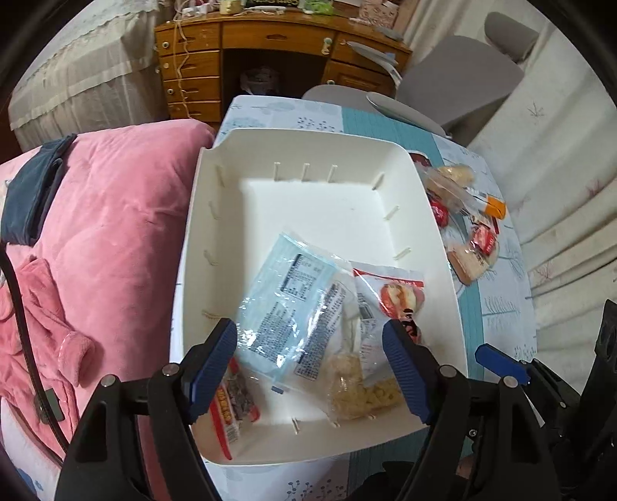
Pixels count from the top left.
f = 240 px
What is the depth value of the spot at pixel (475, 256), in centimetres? Somewhere near 31.8 centimetres.
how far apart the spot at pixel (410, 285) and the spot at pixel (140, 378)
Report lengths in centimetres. Just about 46.5 centimetres.
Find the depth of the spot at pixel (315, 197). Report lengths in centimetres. About 30.9 centimetres from the camera.
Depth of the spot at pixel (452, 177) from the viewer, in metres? That's 0.352 metres.
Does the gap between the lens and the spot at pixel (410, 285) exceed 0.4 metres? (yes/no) No
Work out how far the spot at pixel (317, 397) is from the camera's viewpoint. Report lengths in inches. Close to 7.9 inches.
